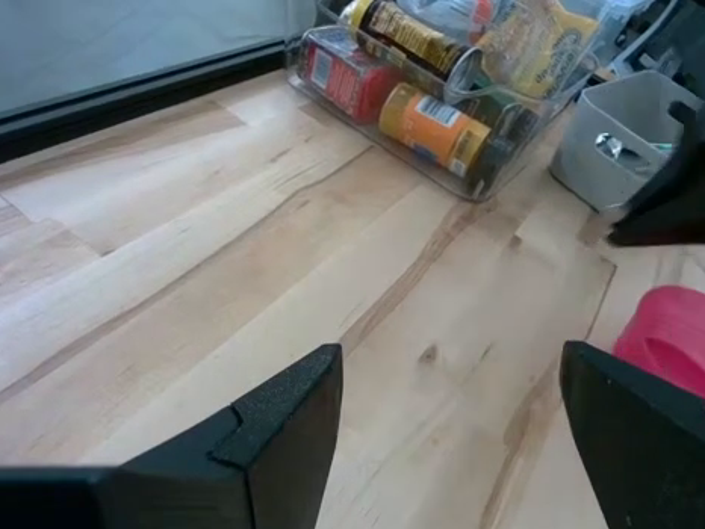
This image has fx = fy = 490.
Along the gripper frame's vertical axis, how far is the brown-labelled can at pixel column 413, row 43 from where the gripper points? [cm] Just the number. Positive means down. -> -9.8
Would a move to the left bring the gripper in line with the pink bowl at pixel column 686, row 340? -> No
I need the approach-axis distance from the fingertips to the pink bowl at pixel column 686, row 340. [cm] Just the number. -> 23.4
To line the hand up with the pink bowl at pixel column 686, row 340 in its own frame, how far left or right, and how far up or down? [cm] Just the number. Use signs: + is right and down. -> [19.8, 11.6]
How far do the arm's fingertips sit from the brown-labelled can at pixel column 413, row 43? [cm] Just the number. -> 35.0
